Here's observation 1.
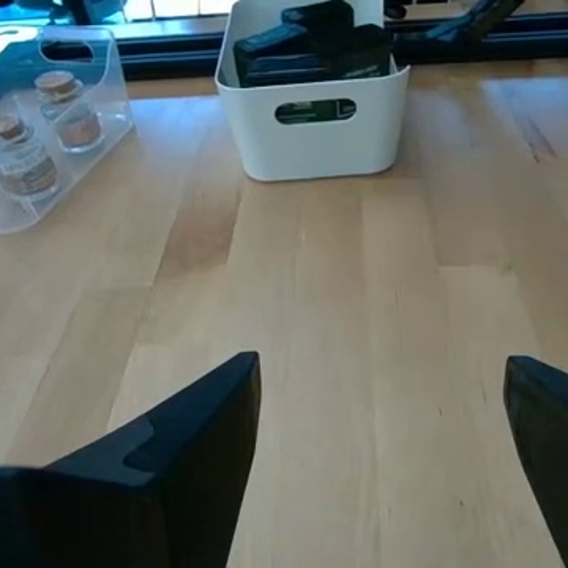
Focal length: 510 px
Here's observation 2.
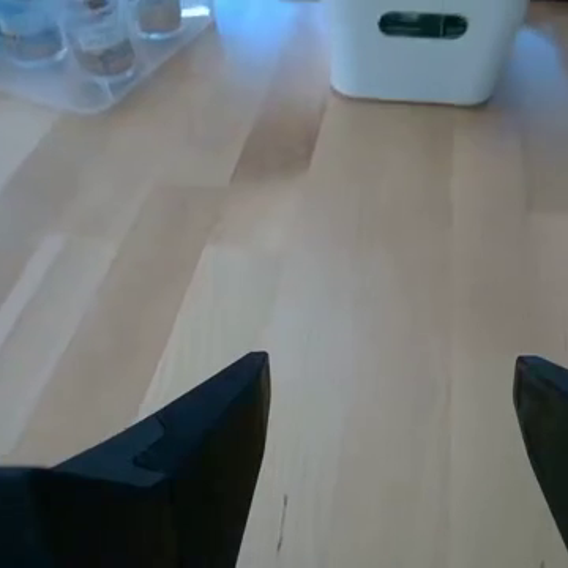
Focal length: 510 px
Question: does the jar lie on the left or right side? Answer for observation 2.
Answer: Left.

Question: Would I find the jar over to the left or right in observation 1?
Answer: Left.

